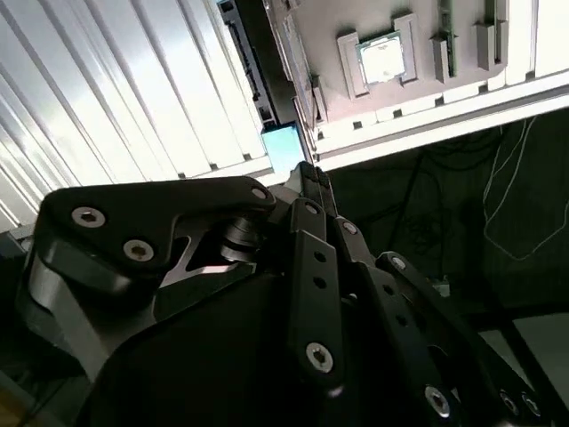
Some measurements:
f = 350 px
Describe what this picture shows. A black robotic gripper reaches towards a brightly lit ribbed metallic surface and a grey plate with a small square part set between raised holders.
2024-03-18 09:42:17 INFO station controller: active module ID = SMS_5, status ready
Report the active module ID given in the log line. The active module ID is SMS_5.
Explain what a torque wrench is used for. A torque wrench is used to tighten bolts or nuts to a specific torque.
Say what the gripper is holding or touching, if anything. The gripper appears to be holding a small, flat, pale blue square piece at its fingertips.
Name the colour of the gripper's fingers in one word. Black
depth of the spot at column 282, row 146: 0.201 m
